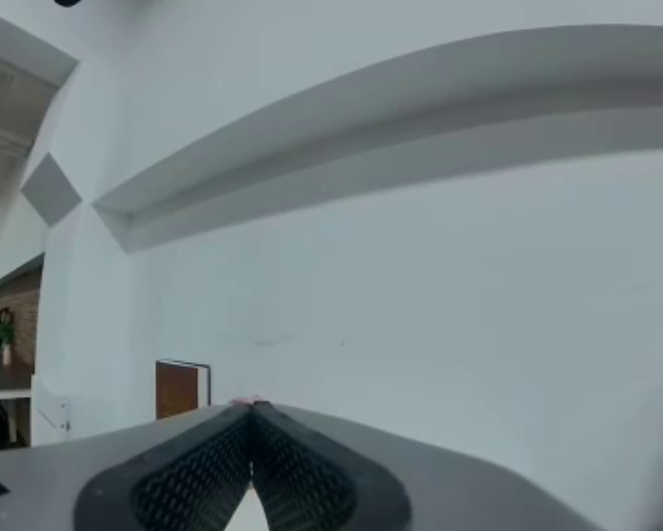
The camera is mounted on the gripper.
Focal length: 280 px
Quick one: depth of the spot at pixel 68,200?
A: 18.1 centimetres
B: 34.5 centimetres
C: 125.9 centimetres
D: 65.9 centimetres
D
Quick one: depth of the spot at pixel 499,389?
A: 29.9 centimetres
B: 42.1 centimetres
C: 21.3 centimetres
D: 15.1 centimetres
B
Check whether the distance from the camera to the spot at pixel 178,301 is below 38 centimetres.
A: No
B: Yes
A
